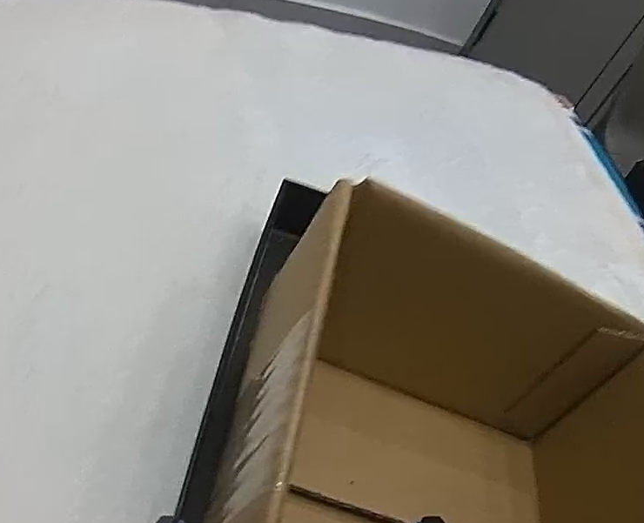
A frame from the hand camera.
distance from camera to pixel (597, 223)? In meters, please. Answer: 0.485 meters.
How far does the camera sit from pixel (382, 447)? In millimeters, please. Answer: 266 millimeters.
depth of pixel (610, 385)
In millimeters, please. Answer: 269 millimeters.
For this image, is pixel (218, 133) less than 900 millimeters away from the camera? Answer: Yes.
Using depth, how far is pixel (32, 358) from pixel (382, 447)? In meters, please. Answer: 0.152 meters.
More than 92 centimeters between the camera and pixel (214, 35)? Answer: No.
